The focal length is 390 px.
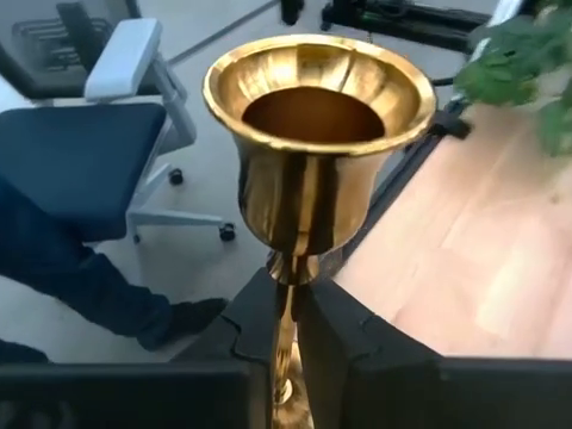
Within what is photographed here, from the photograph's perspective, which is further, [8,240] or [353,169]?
[8,240]

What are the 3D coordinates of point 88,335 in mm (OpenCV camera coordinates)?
(-618, 379, 1152)

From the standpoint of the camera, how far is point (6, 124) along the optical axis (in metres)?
0.972

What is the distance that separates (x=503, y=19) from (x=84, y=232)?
79.0cm

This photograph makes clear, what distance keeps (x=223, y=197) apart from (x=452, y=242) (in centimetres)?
123.8

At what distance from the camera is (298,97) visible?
97 mm

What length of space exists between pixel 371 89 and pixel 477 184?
0.343 m

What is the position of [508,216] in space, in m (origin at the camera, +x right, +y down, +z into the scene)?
(0.199, 0.002, 0.367)

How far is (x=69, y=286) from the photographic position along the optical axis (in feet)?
2.626

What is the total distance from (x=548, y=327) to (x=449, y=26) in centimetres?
46.0

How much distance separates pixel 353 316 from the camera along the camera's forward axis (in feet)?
0.249

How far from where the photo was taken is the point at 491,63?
1.296 feet

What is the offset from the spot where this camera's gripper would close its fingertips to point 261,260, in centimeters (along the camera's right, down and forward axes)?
(-8.5, 13.5, 119.4)

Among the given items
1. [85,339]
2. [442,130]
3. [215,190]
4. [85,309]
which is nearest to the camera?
[442,130]

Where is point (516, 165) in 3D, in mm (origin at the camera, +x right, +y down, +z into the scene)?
(229, -49, 408)

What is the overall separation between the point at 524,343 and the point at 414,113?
0.277 meters

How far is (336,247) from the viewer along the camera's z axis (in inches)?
3.61

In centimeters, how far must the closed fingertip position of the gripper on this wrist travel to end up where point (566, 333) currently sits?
28.1

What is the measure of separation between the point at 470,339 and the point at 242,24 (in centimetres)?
273.6

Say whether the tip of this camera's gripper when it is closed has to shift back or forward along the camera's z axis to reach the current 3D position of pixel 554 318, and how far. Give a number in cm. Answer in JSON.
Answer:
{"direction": "forward", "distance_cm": 19.3}

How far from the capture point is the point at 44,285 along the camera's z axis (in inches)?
30.04

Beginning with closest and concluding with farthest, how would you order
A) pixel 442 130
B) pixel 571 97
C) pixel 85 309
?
pixel 571 97, pixel 442 130, pixel 85 309

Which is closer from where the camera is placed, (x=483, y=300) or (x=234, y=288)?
(x=483, y=300)

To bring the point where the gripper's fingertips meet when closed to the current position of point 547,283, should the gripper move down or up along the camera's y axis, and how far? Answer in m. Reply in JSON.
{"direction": "down", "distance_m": 0.035}

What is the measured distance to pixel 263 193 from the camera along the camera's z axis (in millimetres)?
81

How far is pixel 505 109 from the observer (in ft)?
1.530

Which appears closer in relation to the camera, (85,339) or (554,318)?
(554,318)
